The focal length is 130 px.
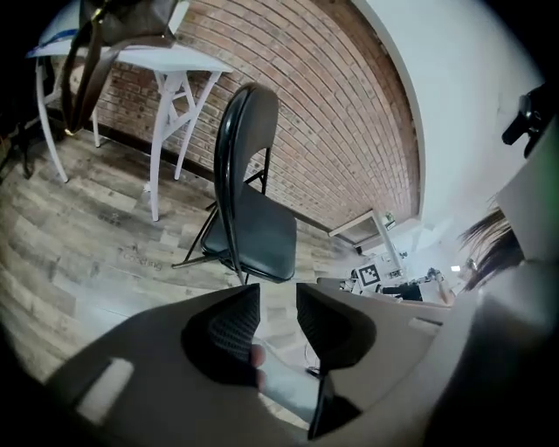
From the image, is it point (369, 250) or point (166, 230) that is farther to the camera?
point (369, 250)

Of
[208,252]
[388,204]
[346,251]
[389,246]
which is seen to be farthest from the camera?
[346,251]

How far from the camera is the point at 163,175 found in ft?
2.29

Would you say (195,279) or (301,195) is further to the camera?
(301,195)

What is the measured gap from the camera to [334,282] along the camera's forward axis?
1.124ft

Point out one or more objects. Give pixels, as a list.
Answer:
- white table [165, 62]

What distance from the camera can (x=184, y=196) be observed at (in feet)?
2.48

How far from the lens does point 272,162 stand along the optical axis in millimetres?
913

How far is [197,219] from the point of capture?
0.76 meters

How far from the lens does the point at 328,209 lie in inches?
56.91

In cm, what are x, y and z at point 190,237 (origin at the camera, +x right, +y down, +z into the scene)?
(-50.9, 9.9, 67.8)

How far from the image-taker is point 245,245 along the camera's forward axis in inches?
17.68

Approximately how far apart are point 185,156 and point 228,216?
0.93 meters

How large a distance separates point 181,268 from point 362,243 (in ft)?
9.59

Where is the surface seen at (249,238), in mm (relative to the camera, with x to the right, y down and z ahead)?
(-108, 66, 473)

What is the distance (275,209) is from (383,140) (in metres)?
0.99

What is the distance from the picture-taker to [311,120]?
2.212 ft

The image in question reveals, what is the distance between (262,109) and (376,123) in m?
0.94
